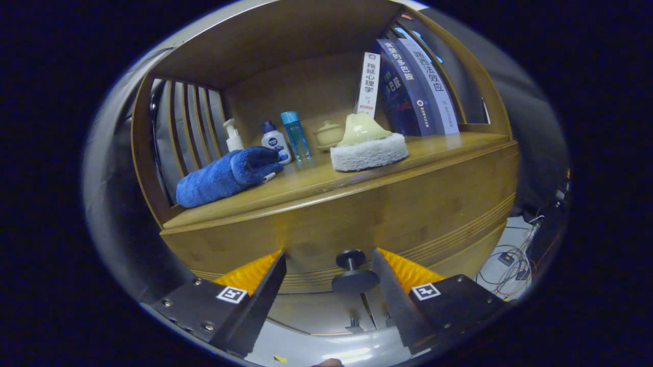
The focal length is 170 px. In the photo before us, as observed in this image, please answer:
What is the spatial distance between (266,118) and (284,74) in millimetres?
173

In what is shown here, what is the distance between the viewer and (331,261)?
0.143 metres

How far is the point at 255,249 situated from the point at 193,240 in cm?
9.1

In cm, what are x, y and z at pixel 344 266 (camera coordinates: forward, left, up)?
(13.8, -1.3, -8.0)

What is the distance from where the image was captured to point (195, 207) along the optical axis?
203 millimetres

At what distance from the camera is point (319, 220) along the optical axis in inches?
5.07

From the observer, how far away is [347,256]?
0.448 ft

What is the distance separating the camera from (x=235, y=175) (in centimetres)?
18.4

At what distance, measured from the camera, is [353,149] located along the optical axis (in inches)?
5.30

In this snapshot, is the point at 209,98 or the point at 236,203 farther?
the point at 209,98

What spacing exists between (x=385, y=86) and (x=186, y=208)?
1.643 ft

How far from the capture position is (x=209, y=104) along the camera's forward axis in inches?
12.57

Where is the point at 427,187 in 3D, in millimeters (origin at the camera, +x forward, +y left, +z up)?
(121, -81, 3)

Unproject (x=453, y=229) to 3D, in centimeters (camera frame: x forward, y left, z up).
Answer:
(13.4, -12.8, -4.7)

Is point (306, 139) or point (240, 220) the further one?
point (306, 139)

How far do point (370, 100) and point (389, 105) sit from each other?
0.114 meters

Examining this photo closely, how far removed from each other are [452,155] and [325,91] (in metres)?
0.413

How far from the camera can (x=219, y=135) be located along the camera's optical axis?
36.3 centimetres

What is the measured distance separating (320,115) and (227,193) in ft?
1.144

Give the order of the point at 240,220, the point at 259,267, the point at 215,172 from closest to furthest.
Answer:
the point at 259,267 → the point at 240,220 → the point at 215,172

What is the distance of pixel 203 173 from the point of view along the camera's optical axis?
186mm

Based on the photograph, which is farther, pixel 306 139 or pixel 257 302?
pixel 306 139

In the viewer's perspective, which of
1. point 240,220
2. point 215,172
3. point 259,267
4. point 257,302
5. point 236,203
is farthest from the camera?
point 215,172
